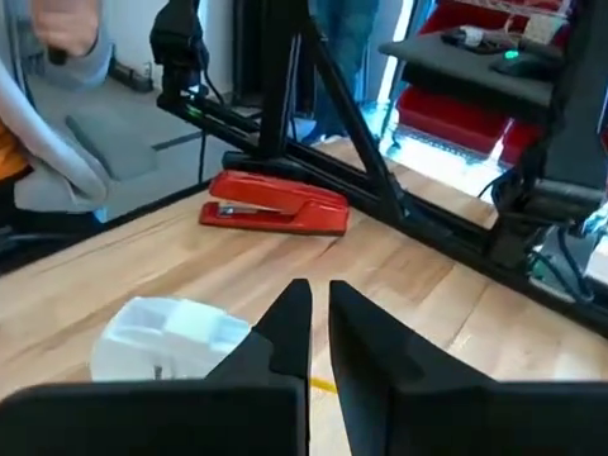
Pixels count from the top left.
Of point (223, 207) and point (219, 46), the more distant from the viewpoint is point (219, 46).
The camera sees point (63, 286) at a depth of 15.2 inches.
Along the camera's viewing axis, point (6, 148) is 18.9 inches out.
Point (88, 219) lies at roughly 18.5 inches from the camera.
The straight-line distance between point (223, 207) and point (63, 286) is 7.6 inches.
The vector from point (88, 219) to point (219, 46) has a length of 89.7 inches.
Measured from the camera, point (303, 48) is 21.3 inches away.
The estimated distance from point (381, 256) to point (6, 148) is 18.5 inches.
